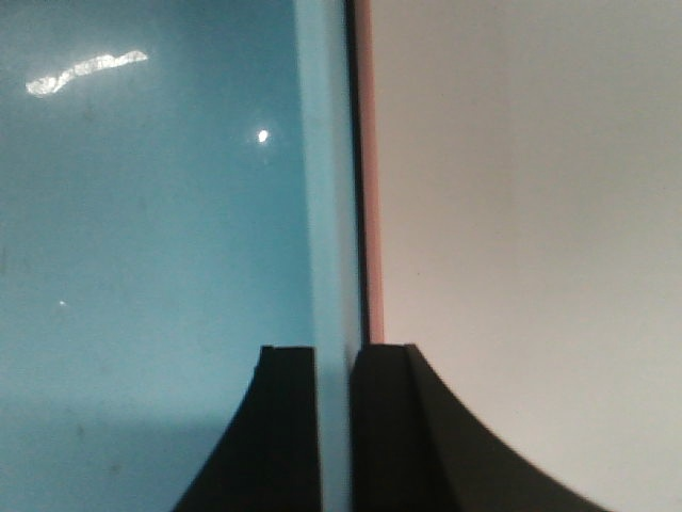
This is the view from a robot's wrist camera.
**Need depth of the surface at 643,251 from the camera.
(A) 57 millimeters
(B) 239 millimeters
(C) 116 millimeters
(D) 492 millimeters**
B

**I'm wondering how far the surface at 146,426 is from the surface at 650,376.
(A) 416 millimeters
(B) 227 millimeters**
B

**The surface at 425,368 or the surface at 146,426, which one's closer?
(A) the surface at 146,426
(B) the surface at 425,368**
B

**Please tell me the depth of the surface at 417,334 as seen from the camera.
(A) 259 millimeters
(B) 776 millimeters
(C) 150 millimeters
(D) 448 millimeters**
A

